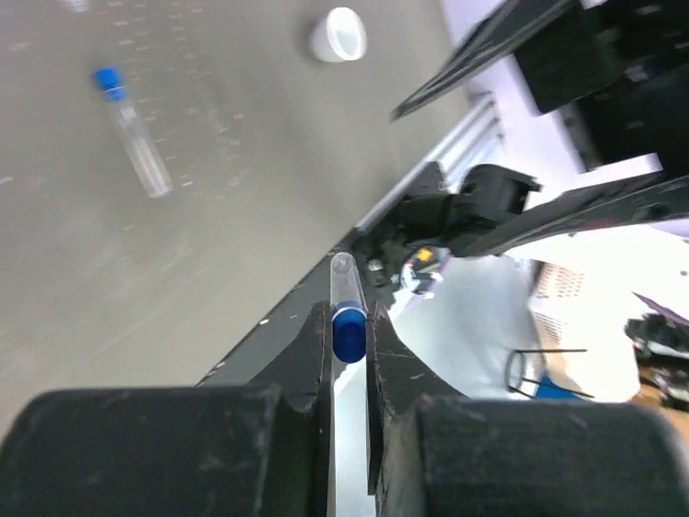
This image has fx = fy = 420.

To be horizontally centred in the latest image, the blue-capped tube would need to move right.
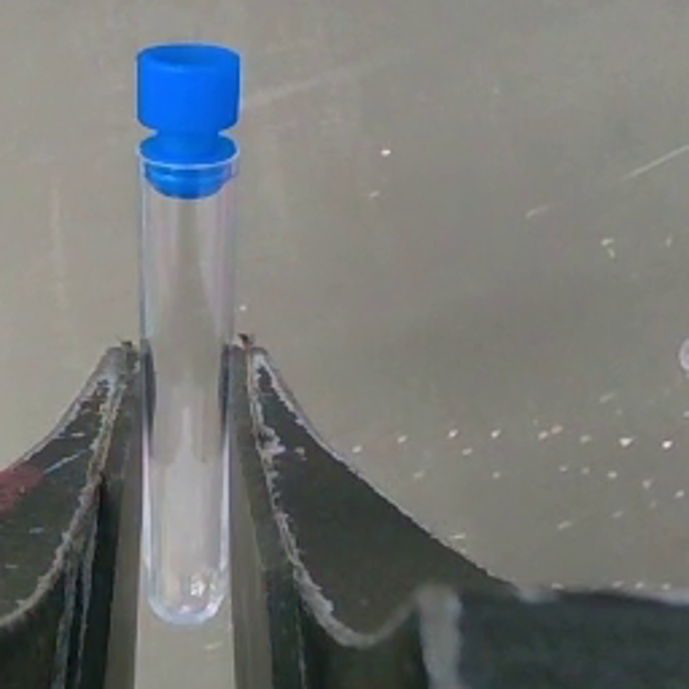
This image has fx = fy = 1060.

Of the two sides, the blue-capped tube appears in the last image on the left.
